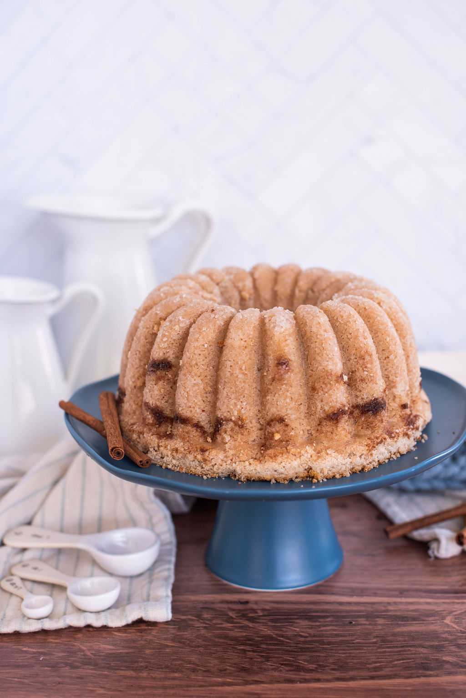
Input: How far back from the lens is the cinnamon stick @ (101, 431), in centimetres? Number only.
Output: 66
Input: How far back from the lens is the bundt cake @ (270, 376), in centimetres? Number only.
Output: 60
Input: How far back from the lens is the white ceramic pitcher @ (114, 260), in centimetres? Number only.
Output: 89
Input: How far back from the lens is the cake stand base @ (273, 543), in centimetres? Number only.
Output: 67
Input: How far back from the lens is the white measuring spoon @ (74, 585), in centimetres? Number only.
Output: 65
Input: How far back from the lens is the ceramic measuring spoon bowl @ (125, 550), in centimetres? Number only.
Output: 69
